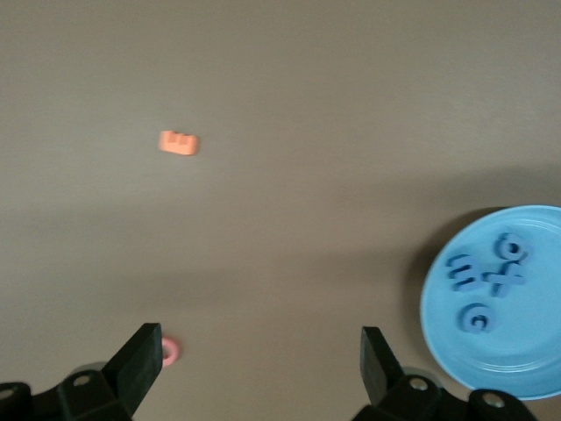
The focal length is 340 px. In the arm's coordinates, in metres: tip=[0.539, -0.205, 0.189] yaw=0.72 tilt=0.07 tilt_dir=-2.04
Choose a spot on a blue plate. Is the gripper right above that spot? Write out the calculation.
Blue plate: at (492, 297)
Where the gripper would land: (284, 252)
Error right in the image: about 0.213 m
Error up in the image: about -0.050 m
Image right, in the arm's axes = (cos(yaw), sin(yaw)) = (cos(0.72), sin(0.72)) = (0.752, 0.659)
Image up, in the arm's axes = (-sin(yaw), cos(yaw)) = (-0.659, 0.752)
Move = error right * image right + error up * image up = 0.213 * (0.752, 0.659) + (-0.050) * (-0.659, 0.752) = (0.193, 0.103) m
New position = tip + move = (0.539, -0.205) + (0.193, 0.103) = (0.732, -0.102) m
Distance to move = sqrt(0.193^2 + 0.103^2) = 0.219 m
Lined up (within 0.02 m)? 0.219 >= 0.02, so no
